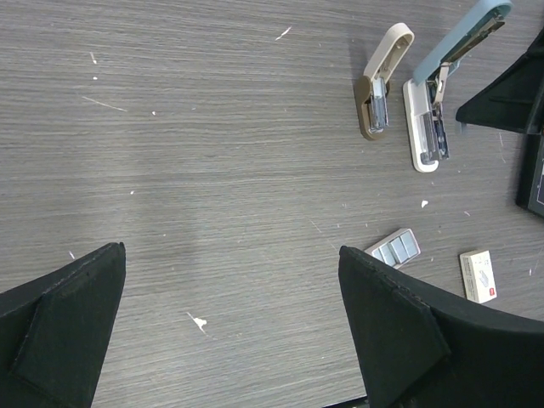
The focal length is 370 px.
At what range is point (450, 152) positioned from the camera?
17.78 inches

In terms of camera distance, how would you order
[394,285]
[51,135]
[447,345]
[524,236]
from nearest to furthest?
[447,345]
[394,285]
[51,135]
[524,236]

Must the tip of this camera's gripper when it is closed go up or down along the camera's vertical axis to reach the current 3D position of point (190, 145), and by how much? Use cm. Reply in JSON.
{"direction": "up", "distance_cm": 7.1}

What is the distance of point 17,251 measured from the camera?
264 mm

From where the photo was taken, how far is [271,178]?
35.6 centimetres

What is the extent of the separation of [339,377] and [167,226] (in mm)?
227

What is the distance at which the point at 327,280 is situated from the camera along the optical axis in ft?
1.22

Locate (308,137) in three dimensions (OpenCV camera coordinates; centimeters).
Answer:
(3.5, -6.7, 37.6)

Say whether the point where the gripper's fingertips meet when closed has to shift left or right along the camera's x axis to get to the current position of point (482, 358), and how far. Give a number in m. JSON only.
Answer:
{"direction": "right", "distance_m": 0.053}

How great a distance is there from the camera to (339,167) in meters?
0.39

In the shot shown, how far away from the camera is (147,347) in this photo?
0.30 meters

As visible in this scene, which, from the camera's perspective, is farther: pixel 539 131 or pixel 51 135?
pixel 539 131

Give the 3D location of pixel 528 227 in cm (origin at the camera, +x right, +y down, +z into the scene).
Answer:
(32.4, 3.0, 49.5)

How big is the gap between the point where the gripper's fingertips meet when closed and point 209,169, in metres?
0.19

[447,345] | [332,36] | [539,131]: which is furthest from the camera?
[332,36]

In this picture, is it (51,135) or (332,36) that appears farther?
(332,36)

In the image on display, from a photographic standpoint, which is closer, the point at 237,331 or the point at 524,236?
the point at 237,331

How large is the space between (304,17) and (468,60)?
0.750ft

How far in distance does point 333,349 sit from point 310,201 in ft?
0.49

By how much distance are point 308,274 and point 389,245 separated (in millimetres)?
94

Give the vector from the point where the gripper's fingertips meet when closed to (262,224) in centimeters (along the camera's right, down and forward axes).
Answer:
(0.7, 0.1, 20.0)

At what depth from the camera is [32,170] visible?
27.2 centimetres

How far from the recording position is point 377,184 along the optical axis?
1.332 feet

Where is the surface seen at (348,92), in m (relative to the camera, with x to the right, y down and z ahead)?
(0.081, -0.119, 0.400)

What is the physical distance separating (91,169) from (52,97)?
0.07 m

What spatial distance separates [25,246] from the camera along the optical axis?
0.27 meters

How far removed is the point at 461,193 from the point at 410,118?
0.370ft
